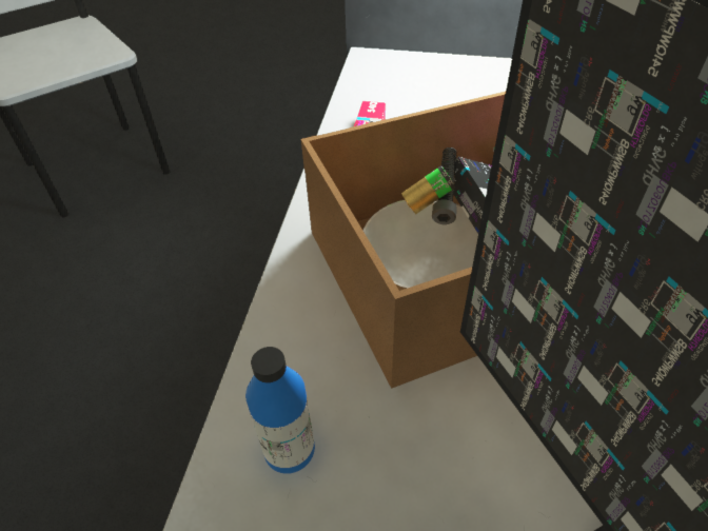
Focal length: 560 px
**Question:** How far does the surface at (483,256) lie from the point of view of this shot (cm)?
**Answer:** approximately 48.2 centimetres

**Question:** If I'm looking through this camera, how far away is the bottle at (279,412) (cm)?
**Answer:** approximately 52.1 centimetres

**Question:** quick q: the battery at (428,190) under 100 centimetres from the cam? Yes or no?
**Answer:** yes

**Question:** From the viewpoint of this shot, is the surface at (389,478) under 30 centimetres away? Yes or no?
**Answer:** no

